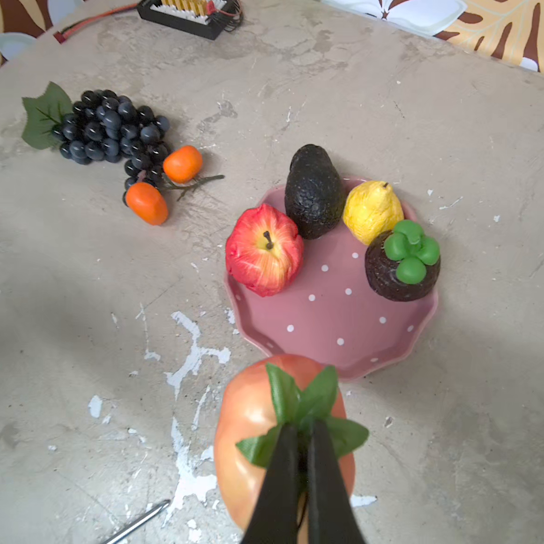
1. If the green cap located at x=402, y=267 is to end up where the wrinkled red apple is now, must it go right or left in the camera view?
Left
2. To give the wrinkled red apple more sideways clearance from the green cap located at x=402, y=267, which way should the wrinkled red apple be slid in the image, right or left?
Left
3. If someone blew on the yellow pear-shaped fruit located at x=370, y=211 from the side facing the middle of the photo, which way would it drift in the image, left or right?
Right
